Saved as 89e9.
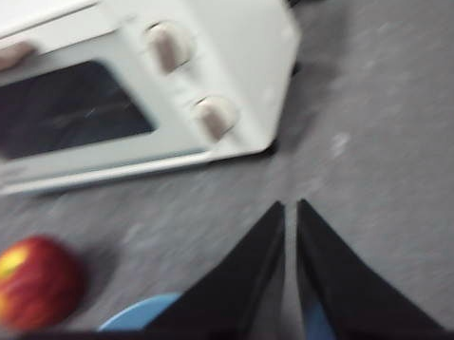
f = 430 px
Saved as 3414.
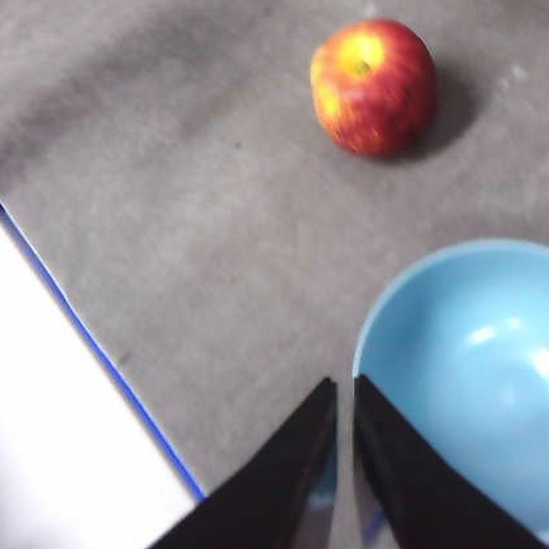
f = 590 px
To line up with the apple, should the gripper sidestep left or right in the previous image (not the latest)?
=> left
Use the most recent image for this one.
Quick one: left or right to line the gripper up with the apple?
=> right
